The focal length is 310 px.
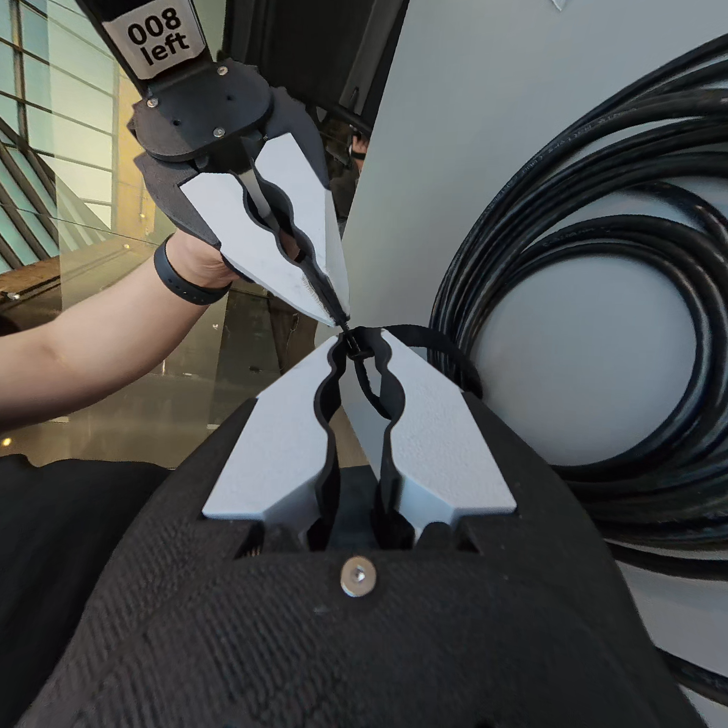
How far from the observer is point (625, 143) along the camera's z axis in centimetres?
14.2

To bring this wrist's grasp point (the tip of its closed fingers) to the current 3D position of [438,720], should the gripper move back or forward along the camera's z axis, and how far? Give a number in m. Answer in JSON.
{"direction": "back", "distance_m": 0.116}

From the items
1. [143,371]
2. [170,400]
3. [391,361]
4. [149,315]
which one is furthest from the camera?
[170,400]

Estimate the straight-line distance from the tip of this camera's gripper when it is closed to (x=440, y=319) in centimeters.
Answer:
9.5

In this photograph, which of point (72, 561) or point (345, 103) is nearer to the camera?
point (72, 561)

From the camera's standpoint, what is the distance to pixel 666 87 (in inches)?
5.31

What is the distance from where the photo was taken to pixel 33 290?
429.5cm

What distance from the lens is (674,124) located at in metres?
0.127

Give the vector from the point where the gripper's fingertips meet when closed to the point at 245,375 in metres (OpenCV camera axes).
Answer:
(-1.635, 0.172, 4.052)

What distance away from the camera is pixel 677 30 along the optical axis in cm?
13.9

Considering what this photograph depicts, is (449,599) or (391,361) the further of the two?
(391,361)

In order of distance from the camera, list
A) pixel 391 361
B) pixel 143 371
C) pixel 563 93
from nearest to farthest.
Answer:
pixel 391 361 < pixel 563 93 < pixel 143 371

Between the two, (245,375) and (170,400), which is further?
(245,375)

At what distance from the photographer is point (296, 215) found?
145 mm

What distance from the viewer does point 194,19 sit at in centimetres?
14.5

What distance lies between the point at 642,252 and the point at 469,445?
0.425 ft

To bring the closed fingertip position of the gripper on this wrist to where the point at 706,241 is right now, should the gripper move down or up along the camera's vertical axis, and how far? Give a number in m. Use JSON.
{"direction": "up", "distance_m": 0.032}

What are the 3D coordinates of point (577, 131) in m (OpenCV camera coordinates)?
(0.107, -0.117, 0.154)

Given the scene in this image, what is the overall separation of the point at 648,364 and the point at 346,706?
161mm

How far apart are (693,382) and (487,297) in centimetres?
11.0

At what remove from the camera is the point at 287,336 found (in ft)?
15.615

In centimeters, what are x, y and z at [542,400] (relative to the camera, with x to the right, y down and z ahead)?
(10.0, 2.1, 17.1)

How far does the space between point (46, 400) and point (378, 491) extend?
346 mm

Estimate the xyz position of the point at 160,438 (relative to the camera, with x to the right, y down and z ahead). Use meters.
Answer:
(-1.713, 0.629, 2.567)

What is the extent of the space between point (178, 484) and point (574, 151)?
0.227 meters

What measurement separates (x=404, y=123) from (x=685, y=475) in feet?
1.449

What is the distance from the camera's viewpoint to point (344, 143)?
202.7cm
